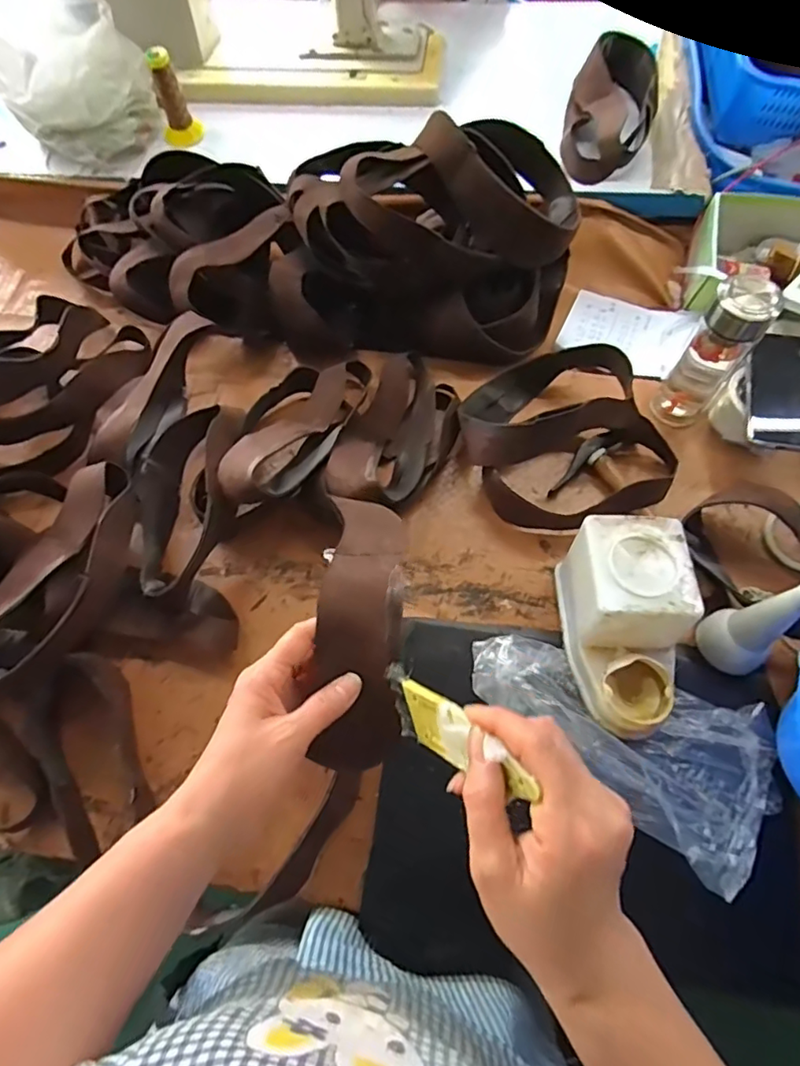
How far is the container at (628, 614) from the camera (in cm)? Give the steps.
Edges: (614, 515), (644, 737)
True span ≈ 23.9 cm
Span in the image = sqrt((644 - 614)^2 + (737 - 515)^2) = 224 px
Focal length ≈ 570 px
Distance from the camera = focal length * true span / span in the image = 570 * 23.9 / 224 = 60.8 cm
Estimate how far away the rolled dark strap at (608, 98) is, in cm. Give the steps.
Edges: (632, 35), (582, 185)
True span ≈ 23.8 cm
Span in the image = sqrt((632 - 582)^2 + (185 - 35)^2) = 158 px
Distance from the camera = focal length * true span / span in the image = 570 * 23.8 / 158 = 85.9 cm
